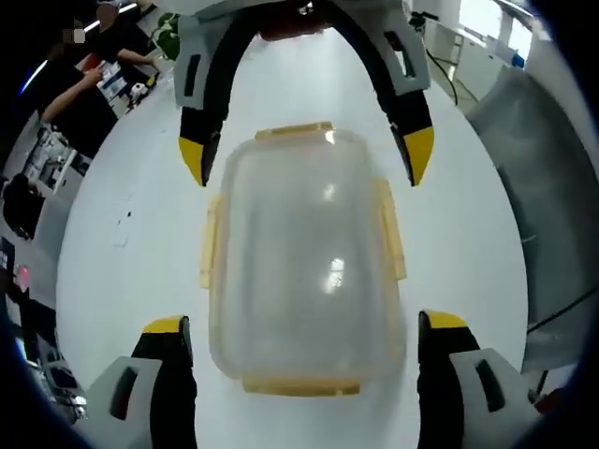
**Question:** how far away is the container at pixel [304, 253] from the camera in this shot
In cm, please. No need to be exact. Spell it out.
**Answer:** eighteen centimetres

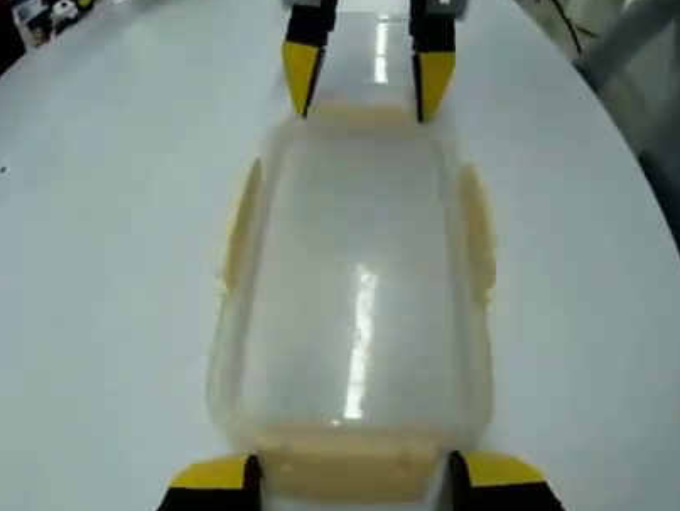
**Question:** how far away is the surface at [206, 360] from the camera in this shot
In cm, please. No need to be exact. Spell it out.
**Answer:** fourteen centimetres

